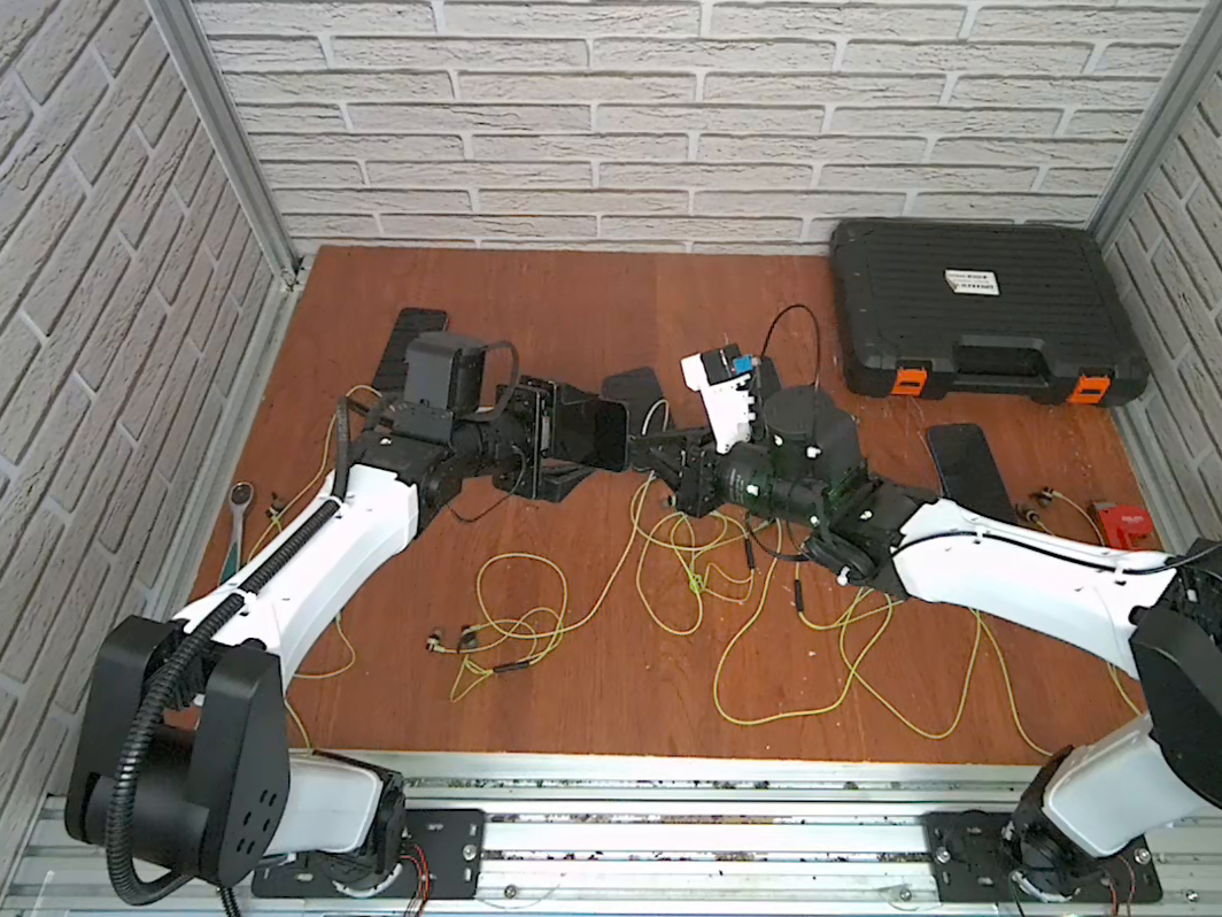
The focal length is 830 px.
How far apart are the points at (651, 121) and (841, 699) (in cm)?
72.6
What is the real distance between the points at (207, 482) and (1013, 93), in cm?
113.9
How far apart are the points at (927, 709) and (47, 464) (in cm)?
88.2
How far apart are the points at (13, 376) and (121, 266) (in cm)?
18.7
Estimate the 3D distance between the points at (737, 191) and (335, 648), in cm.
76.8
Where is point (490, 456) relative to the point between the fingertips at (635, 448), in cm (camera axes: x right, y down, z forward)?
-12.5, -0.3, -8.4
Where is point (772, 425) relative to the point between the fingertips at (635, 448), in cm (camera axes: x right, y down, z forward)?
10.9, -3.7, -15.7
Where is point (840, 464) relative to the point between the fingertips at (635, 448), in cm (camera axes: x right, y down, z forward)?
16.0, -0.7, -16.5
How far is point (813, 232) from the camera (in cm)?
123.0
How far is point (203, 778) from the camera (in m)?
0.419
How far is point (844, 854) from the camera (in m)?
0.771
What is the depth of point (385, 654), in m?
0.874
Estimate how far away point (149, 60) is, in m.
0.930
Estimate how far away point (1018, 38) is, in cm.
99.9
